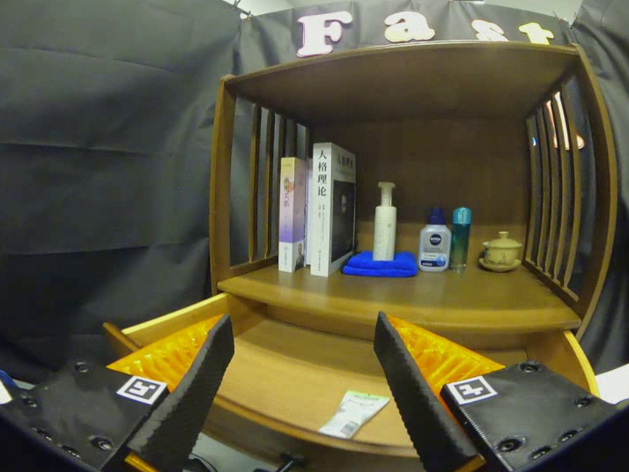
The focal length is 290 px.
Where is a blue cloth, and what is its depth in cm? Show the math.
Pixel: (399, 267)
Edge pixels: (346, 263), (416, 265)
Apparent size = sqrt((416 - 346)^2 + (265 - 263)^2) = 70 px
True size ≈ 12.8 cm
Distance = focal length * true size / apparent size = 290 * 12.8 / 70 = 53.0 cm
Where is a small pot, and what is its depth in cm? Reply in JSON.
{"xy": [501, 249], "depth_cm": 45.6}
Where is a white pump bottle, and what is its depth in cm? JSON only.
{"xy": [384, 212], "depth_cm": 55.7}
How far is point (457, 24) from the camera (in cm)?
102.6
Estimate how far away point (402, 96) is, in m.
0.486
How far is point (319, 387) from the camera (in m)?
0.304
